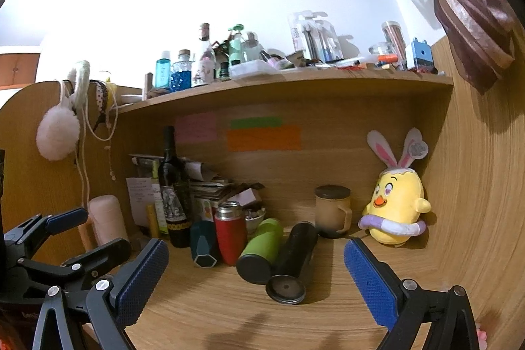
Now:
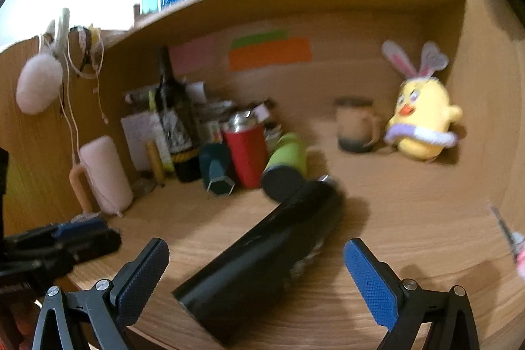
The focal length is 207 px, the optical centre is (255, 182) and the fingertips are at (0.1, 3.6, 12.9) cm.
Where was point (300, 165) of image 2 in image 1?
[270, 253]
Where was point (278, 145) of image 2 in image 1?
[257, 231]
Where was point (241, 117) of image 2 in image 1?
[228, 207]
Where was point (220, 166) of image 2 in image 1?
[207, 243]
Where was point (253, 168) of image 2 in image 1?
[233, 250]
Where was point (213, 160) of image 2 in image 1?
[201, 235]
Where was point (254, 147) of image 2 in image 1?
[236, 233]
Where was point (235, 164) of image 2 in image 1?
[219, 243]
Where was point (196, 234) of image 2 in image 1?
[181, 297]
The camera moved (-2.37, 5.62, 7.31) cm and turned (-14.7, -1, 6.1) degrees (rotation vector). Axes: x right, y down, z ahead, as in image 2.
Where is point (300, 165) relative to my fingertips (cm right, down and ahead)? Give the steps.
In image 1: (270, 253)
Lens distortion: too large to triangulate
Depth ≈ 29.2 cm
Right of the camera ≈ 6.4 cm
Down from the camera ≈ -2.6 cm
Offset = (right, down, depth) - fingertips = (6.4, -2.6, 29.2) - (0.1, 3.6, 12.9) = (6.3, -6.2, 16.3) cm
Is that point where the fingertips would close? no
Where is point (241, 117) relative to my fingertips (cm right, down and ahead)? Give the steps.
In image 1: (228, 207)
Lens distortion: too large to triangulate
Depth ≈ 31.4 cm
Right of the camera ≈ -2.2 cm
Down from the camera ≈ -10.4 cm
Offset = (right, down, depth) - fingertips = (-2.2, -10.4, 31.4) - (0.1, 3.6, 12.9) = (-2.3, -14.0, 18.5) cm
Is that point where the fingertips would close? no
